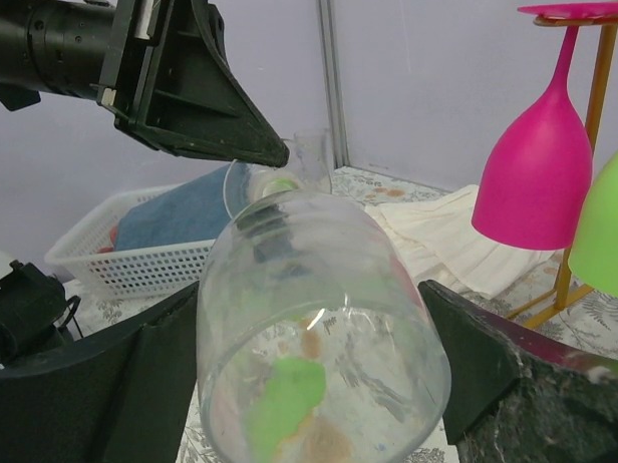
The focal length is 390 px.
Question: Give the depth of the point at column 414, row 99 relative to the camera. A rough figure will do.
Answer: The camera is 84 centimetres from the point at column 414, row 99.

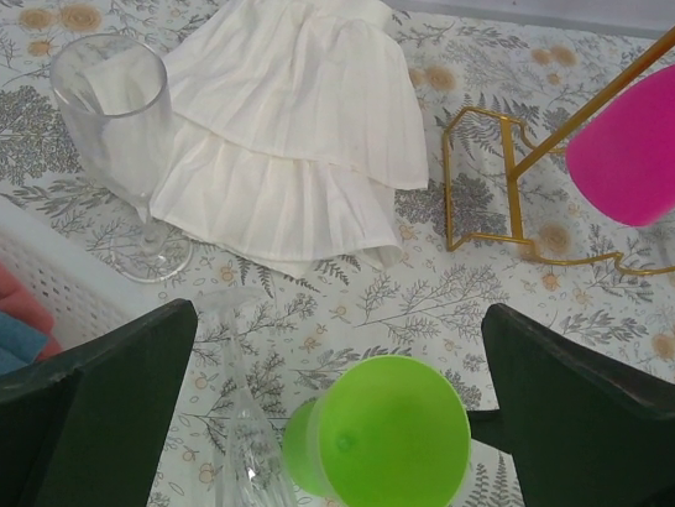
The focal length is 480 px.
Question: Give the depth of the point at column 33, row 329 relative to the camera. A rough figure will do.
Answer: The camera is 31 centimetres from the point at column 33, row 329.

